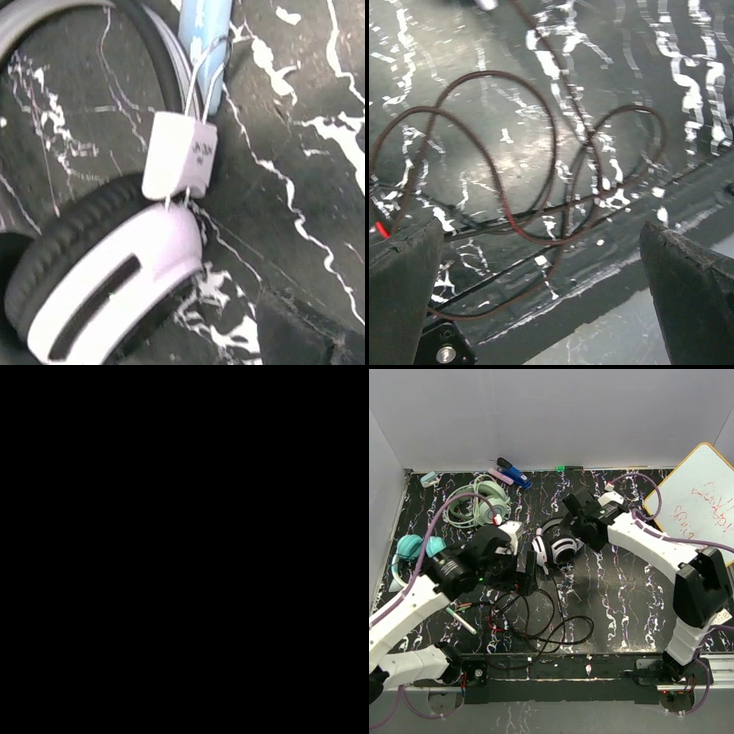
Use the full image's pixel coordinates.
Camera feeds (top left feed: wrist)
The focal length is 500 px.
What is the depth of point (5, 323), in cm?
22.0
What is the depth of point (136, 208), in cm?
20.0
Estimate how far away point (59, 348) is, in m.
0.205
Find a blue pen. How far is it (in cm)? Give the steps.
Pixel: (208, 16)
Edge pixels: (178, 33), (228, 38)
Size in the image = sqrt((228 - 178)^2 + (38 - 33)^2) = 50 px
True size ≈ 2.3 cm
Distance = focal length * true size / size in the image = 500 * 2.3 / 50 = 23.0 cm
